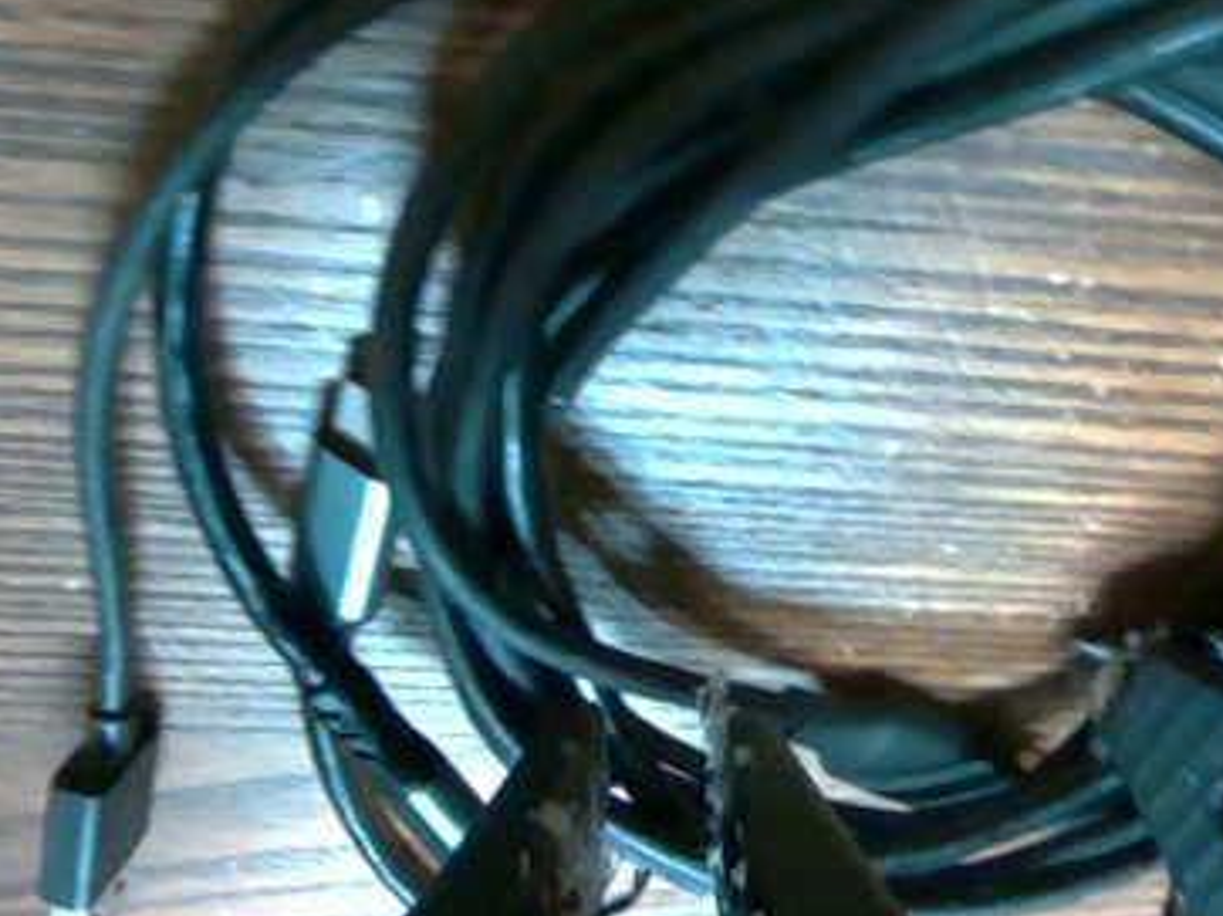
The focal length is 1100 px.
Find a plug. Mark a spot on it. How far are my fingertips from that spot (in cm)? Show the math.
Where the fingertips would meet: pixel (661, 762), depth: about 9.5 cm
Plug: pixel (103, 779), depth: about 13.2 cm
Forward = object depth - fingertip depth = 13.2 - 9.5 = 3.7 cm
Right of the fingertips: about -6.8 cm
Down from the fingertips: about 1.5 cm
Total distance = sqrt(forward^2 + right^2 + down^2) = sqrt(3.7^2 + (-6.8)^2 + 1.5^2) = 7.9 cm
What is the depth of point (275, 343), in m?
0.11
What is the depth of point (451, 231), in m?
0.10
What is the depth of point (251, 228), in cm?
10.0
